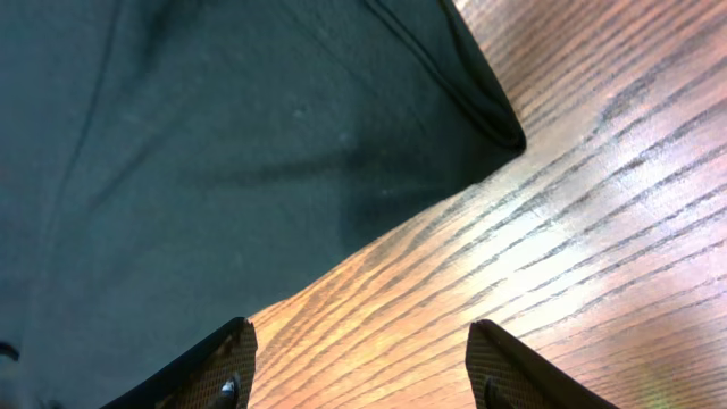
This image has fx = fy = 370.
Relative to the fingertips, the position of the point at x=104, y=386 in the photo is lower.
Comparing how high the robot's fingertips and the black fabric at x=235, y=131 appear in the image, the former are lower.
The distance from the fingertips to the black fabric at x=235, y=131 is 0.090 meters.
